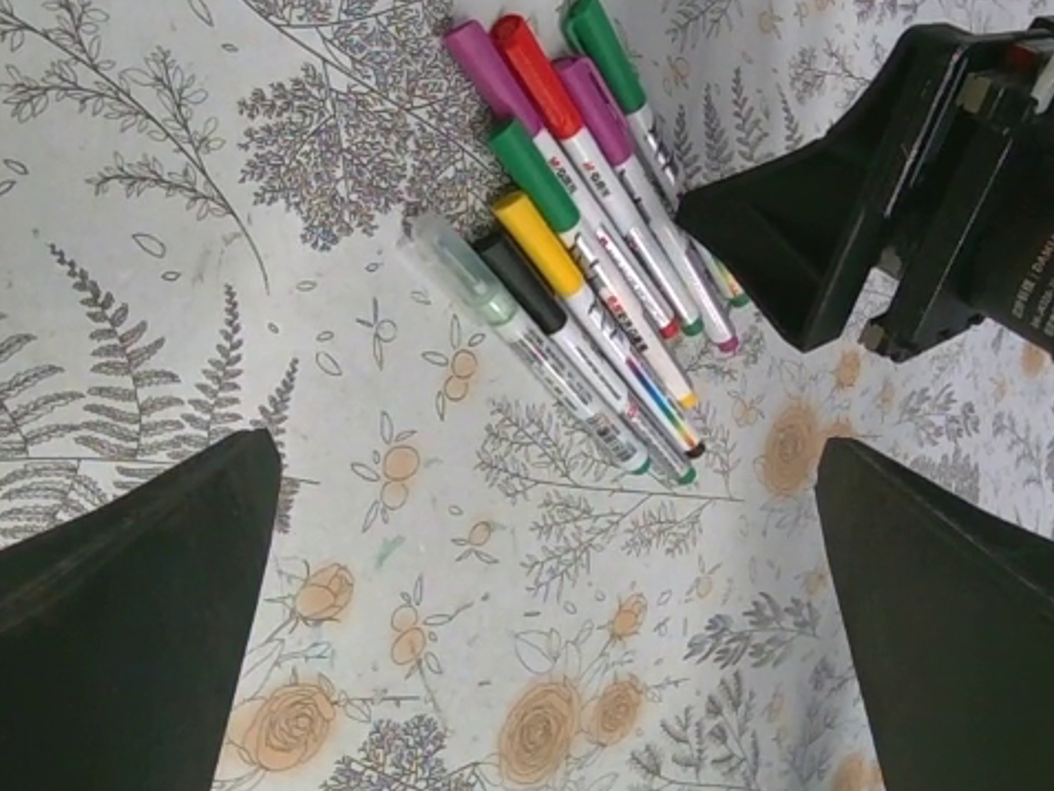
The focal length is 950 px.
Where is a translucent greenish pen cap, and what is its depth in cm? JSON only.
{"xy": [460, 272], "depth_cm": 28.5}
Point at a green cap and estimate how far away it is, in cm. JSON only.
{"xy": [591, 34], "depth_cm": 31.1}
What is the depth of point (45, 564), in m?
0.092
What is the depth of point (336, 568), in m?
0.281
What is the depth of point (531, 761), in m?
0.349
